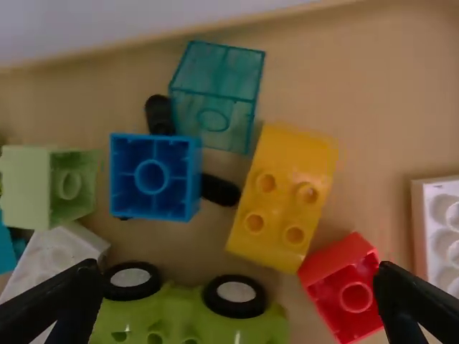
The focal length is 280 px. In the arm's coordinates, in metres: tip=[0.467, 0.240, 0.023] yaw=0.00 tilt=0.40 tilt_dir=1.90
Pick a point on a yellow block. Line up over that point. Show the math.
Yellow block: pixel (285, 197)
Where the gripper would land: (244, 253)
Offset right in the image ≈ 0.017 m
Offset up in the image ≈ 0.024 m
Image right, in the arm's axes = (cos(yaw), sin(yaw)) = (cos(0.00), sin(0.00)) = (1.000, 0.000)
Image up, in the arm's axes = (-sin(yaw), cos(yaw)) = (0.000, 1.000)
Move = offset right * image right + offset up * image up = 0.017 * (1.000, 0.000) + 0.024 * (0.000, 1.000) = (0.017, 0.024) m
Target = tip + move = (0.467, 0.240) + (0.017, 0.024) = (0.484, 0.264) m
Distance to move = sqrt(0.017^2 + 0.024^2) = 0.029 m
Lined up to begin with (within 0.02 m)? 0.029 >= 0.02, so no
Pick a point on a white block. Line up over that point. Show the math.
White block: pixel (439, 229)
Where the gripper would land: (244, 253)
Offset right in the image ≈ 0.081 m
Offset up in the image ≈ 0.009 m
Image right, in the arm's axes = (cos(yaw), sin(yaw)) = (cos(0.00), sin(0.00)) = (1.000, 0.000)
Image up, in the arm's axes = (-sin(yaw), cos(yaw)) = (0.000, 1.000)
Move = offset right * image right + offset up * image up = 0.081 * (1.000, 0.000) + 0.009 * (0.000, 1.000) = (0.081, 0.009) m
Target = tip + move = (0.467, 0.240) + (0.081, 0.009) = (0.548, 0.249) m
Distance to move = sqrt(0.081^2 + 0.009^2) = 0.081 m
Lined up to begin with (within 0.02 m)? 0.081 >= 0.02, so no
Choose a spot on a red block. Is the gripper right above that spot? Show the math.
Red block: pixel (343, 287)
Where the gripper would land: (244, 253)
Offset right in the image ≈ 0.040 m
Offset up in the image ≈ -0.012 m
Image right, in the arm's axes = (cos(yaw), sin(yaw)) = (cos(0.00), sin(0.00)) = (1.000, 0.000)
Image up, in the arm's axes = (-sin(yaw), cos(yaw)) = (0.000, 1.000)
Move = offset right * image right + offset up * image up = 0.040 * (1.000, 0.000) + (-0.012) * (0.000, 1.000) = (0.040, -0.012) m
Target = tip + move = (0.467, 0.240) + (0.040, -0.012) = (0.507, 0.228) m
Distance to move = sqrt(0.040^2 + (-0.012)^2) = 0.042 m
Lined up (within 0.02 m)? 0.042 >= 0.02, so no
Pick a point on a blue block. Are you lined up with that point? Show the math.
Blue block: pixel (155, 177)
Where the gripper would land: (244, 253)
Offset right in the image ≈ -0.034 m
Offset up in the image ≈ 0.032 m
Image right, in the arm's axes = (cos(yaw), sin(yaw)) = (cos(0.00), sin(0.00)) = (1.000, 0.000)
Image up, in the arm's axes = (-sin(yaw), cos(yaw)) = (0.000, 1.000)
Move = offset right * image right + offset up * image up = -0.034 * (1.000, 0.000) + 0.032 * (0.000, 1.000) = (-0.034, 0.032) m
Target = tip + move = (0.467, 0.240) + (-0.034, 0.032) = (0.433, 0.272) m
Distance to move = sqrt((-0.034)^2 + 0.032^2) = 0.047 m
Lined up (within 0.02 m)? 0.047 >= 0.02, so no
